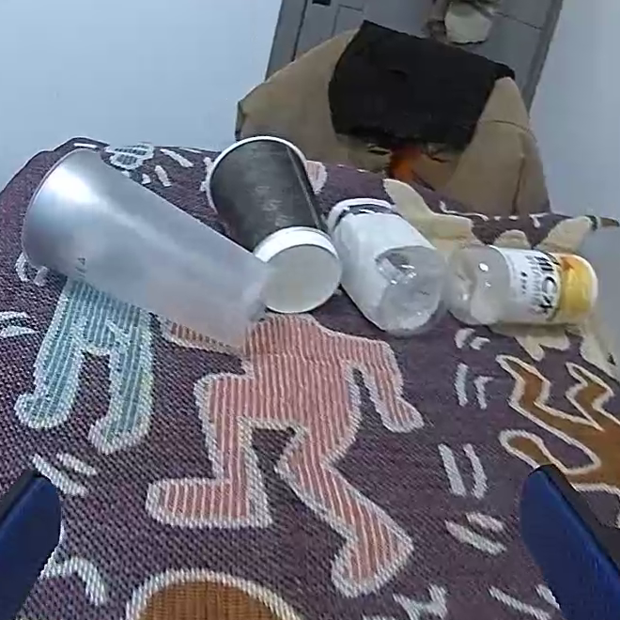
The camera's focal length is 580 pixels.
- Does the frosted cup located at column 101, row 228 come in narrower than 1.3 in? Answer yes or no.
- No
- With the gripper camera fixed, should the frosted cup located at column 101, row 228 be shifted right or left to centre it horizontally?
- Right
